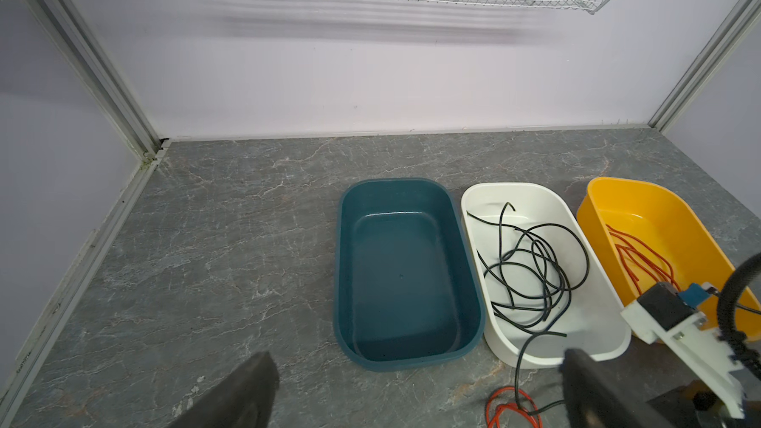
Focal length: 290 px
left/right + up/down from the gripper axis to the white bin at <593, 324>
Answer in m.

0.233 m right and 0.202 m down

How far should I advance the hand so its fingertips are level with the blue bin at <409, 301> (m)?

0.226 m

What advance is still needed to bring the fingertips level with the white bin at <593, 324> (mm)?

200 mm

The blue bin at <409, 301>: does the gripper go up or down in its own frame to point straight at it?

down

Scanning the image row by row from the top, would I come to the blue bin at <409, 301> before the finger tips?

yes

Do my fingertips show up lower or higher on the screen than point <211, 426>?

higher

